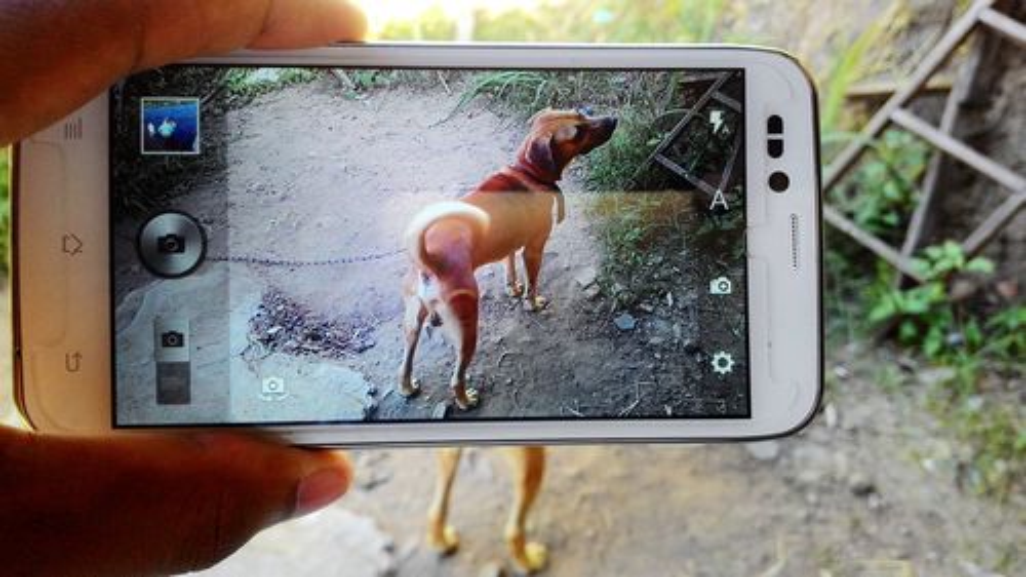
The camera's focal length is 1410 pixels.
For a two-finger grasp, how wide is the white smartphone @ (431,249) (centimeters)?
Around 7.1 centimeters across.
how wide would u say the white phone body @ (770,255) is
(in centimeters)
The white phone body @ (770,255): about 7.0 centimeters.
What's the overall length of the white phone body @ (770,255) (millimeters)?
143 millimeters end to end.
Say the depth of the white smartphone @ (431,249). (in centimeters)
Roughly 25.3 centimeters from the viewpoint.
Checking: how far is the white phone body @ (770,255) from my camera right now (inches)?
Somewhere near 10.2 inches.
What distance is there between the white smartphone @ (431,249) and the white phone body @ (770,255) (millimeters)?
It's about 62 millimeters.
